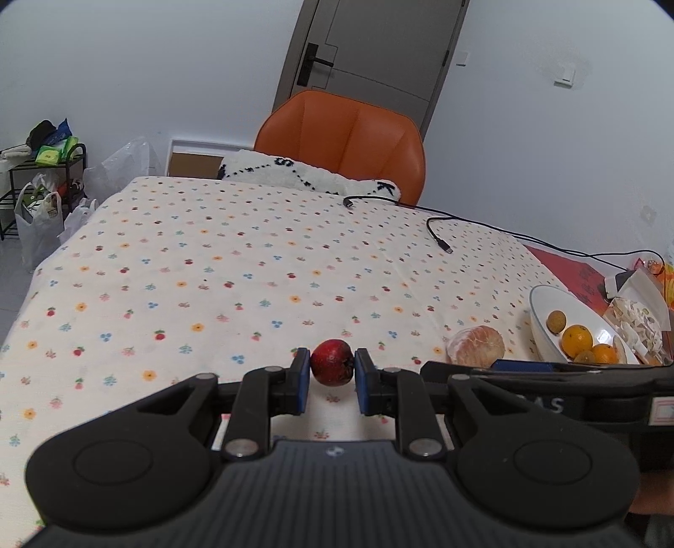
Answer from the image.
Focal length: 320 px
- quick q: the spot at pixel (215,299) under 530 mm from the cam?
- Yes
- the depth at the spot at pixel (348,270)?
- 302 mm
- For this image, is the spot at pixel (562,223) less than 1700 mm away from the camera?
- Yes
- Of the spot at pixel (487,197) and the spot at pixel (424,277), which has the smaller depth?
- The spot at pixel (424,277)
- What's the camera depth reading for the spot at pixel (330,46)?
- 1259 mm
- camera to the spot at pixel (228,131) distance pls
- 1413 mm
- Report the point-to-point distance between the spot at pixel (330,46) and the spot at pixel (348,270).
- 1516 mm
